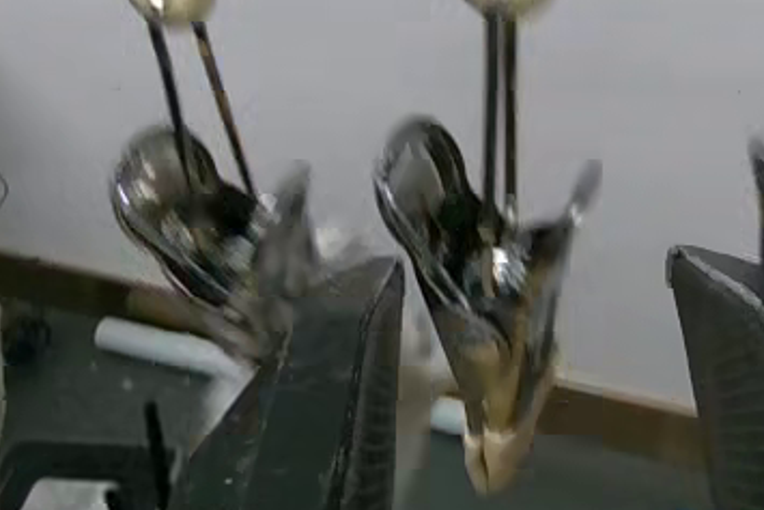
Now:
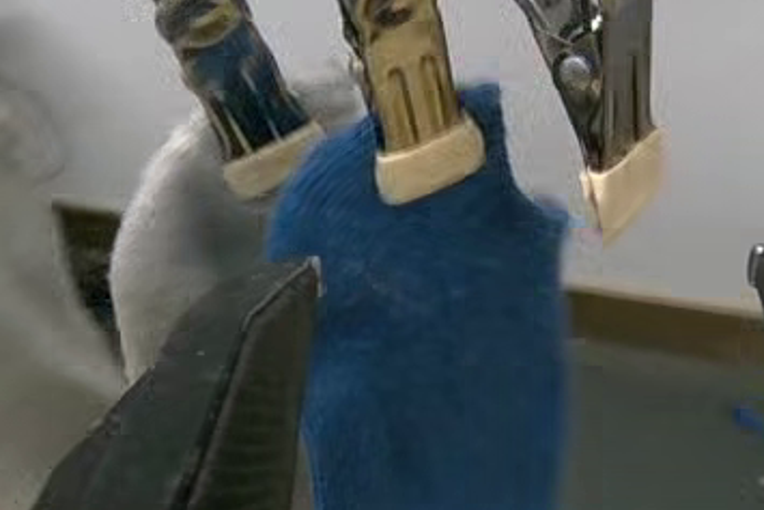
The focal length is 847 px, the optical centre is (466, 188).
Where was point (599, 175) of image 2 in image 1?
moved
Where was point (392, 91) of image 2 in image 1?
moved
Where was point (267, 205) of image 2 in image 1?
hidden
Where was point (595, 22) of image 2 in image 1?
moved
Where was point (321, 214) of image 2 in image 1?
hidden
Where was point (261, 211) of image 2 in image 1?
hidden
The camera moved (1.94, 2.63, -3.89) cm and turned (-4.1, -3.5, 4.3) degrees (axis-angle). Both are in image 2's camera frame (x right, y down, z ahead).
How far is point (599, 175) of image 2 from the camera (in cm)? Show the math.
Same point in image 1: it moved, so can't triangulate
Estimated depth ≈ 16.5 cm
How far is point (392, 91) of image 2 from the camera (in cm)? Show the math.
Same point in image 1: it moved, so can't triangulate
Estimated depth ≈ 16.1 cm
